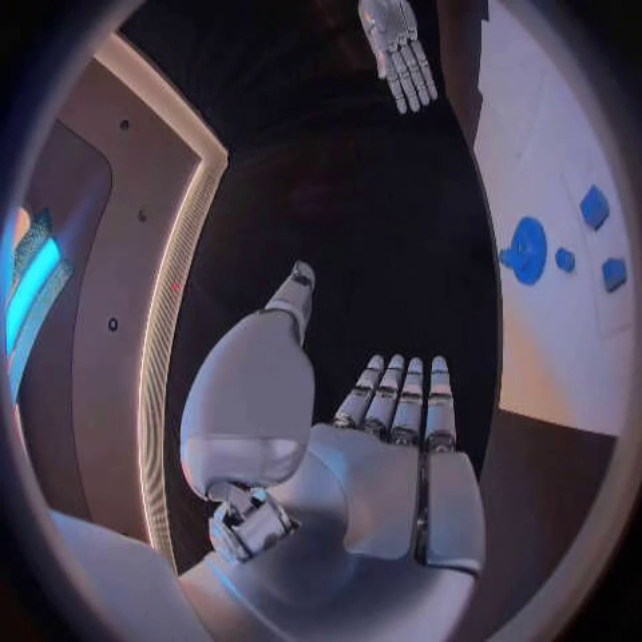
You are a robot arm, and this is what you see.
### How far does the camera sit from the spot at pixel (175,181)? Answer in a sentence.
The distance from the camera to the spot at pixel (175,181) is 1.040 m.

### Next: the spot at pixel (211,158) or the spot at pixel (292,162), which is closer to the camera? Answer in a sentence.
Out of the spot at pixel (211,158) and the spot at pixel (292,162), closest to the camera is the spot at pixel (292,162).

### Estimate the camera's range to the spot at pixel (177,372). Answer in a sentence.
Seen from the camera, the spot at pixel (177,372) lies at a depth of 1.032 m.

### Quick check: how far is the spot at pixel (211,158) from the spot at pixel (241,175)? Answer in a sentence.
The vector from the spot at pixel (211,158) to the spot at pixel (241,175) has a length of 0.528 m.

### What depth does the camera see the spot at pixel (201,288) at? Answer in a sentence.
The z-distance from the camera to the spot at pixel (201,288) is 1.043 m.

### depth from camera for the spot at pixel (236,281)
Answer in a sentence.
As far as I can tell, the spot at pixel (236,281) is 0.876 m from the camera.

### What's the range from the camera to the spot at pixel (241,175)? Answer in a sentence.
The distance between the lens and the spot at pixel (241,175) is 1.135 m.

